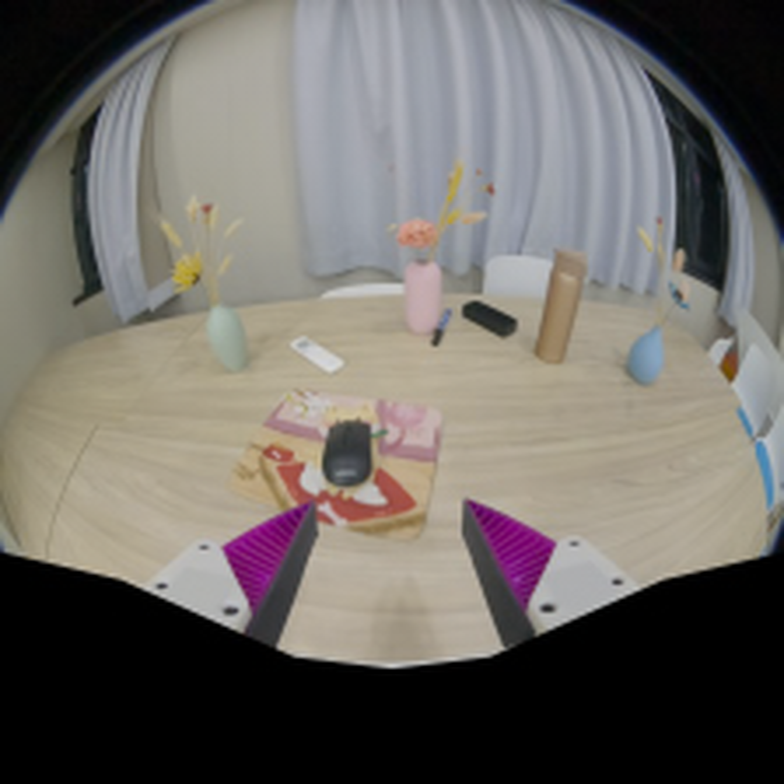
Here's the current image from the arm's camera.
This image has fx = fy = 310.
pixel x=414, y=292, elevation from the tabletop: 9.7 centimeters
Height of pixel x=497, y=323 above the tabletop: 2.6 centimeters
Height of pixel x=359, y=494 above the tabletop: 0.0 centimeters
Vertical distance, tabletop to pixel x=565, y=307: 12.0 centimeters
